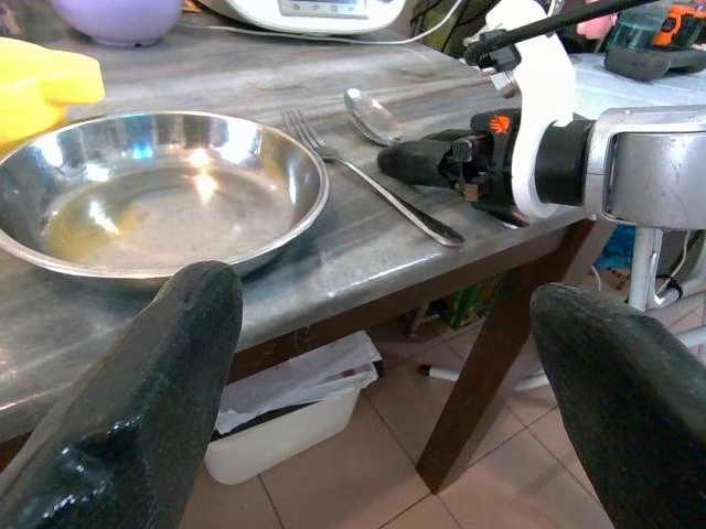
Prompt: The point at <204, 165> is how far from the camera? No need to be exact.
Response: 0.28 m

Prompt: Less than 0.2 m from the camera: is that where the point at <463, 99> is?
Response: No

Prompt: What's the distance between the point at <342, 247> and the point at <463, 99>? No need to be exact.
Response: 0.31 m

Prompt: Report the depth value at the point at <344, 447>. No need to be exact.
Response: 0.90 m

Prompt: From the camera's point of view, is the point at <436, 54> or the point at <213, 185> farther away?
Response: The point at <436, 54>

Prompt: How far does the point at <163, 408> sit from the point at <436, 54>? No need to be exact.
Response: 0.66 m

